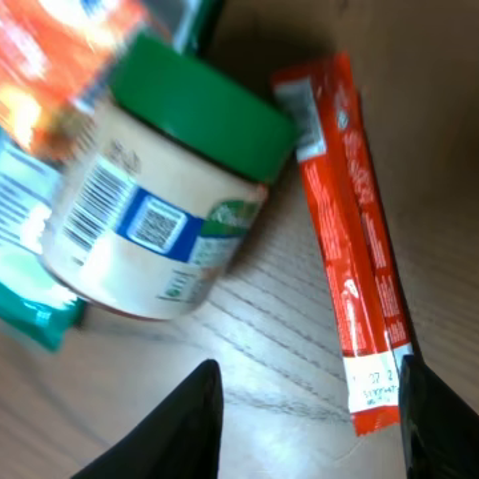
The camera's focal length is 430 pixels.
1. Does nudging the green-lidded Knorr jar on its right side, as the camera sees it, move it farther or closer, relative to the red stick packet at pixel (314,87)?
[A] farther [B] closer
[A] farther
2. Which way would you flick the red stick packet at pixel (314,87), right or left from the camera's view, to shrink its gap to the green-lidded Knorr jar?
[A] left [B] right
[A] left
